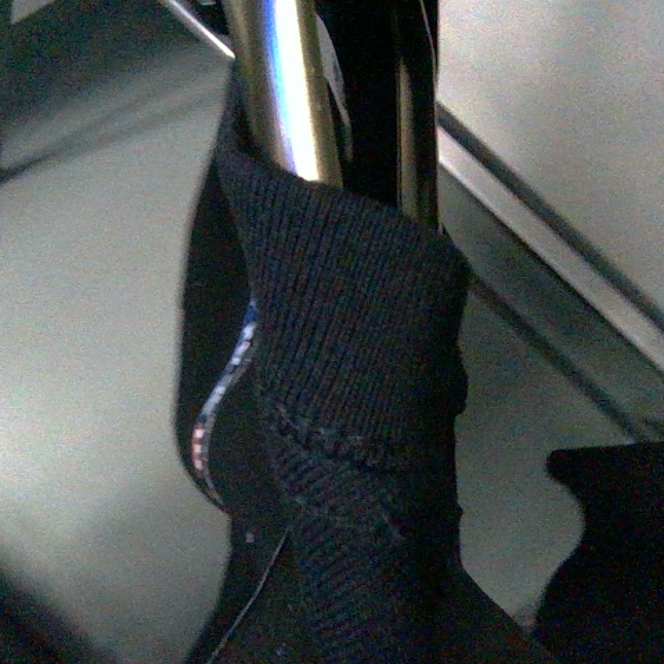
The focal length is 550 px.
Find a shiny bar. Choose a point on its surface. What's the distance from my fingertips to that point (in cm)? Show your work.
Where the fingertips would meet: at (328, 462), depth ≈ 10.0 cm
Shiny bar: at (278, 83), depth ≈ 7.5 cm
Forward = object depth - fingertip depth = 7.5 - 10.0 = -2.5 cm
Right of the fingertips ≈ -0.9 cm
Down from the fingertips ≈ -5.7 cm
Straight-line distance = √(forward² + right² + down²) = √((-2.5)² + (-0.9)² + (-5.7)²) = 6.3 cm
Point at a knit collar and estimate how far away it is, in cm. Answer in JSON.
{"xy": [354, 318], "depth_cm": 6.2}
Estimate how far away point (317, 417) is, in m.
0.063
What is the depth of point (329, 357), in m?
0.062
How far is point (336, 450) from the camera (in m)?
0.063
